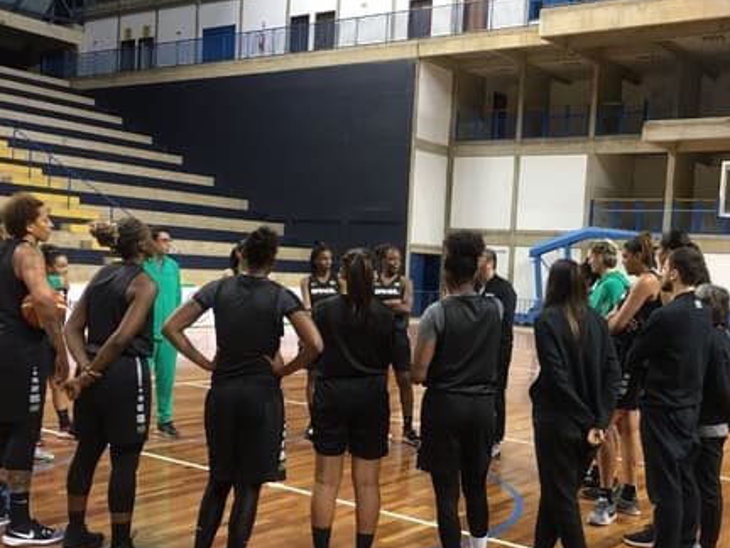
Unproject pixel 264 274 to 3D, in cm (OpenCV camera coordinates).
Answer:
(-43, 1, 381)

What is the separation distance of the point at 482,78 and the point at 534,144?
3.39 metres

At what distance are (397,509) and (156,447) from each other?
7.85 feet

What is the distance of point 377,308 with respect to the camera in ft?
12.7

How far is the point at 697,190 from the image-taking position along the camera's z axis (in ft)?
81.2

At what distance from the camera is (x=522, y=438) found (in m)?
7.96

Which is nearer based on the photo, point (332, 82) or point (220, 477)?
point (220, 477)

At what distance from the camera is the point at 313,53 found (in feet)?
86.7

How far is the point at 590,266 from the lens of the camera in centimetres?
555

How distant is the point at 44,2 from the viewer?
114 ft

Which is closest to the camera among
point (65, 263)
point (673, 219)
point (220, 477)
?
point (220, 477)

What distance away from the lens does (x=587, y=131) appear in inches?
1008

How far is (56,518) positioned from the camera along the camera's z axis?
497cm

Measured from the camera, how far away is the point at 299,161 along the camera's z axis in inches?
1064

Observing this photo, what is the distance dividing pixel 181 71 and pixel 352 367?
2742 centimetres

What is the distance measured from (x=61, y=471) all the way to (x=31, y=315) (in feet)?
6.94

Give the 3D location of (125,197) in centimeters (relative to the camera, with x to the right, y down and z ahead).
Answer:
(-619, -198, 2349)

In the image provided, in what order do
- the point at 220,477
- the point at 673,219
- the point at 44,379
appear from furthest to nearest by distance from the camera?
the point at 673,219 → the point at 44,379 → the point at 220,477

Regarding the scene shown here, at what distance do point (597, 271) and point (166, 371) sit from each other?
3684 mm

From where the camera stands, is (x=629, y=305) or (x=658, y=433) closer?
(x=658, y=433)

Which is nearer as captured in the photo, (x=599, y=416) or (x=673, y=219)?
(x=599, y=416)

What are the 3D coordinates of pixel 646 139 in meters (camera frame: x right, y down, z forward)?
(7.08, -3.38, 22.02)

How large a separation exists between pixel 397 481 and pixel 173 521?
1.73 m
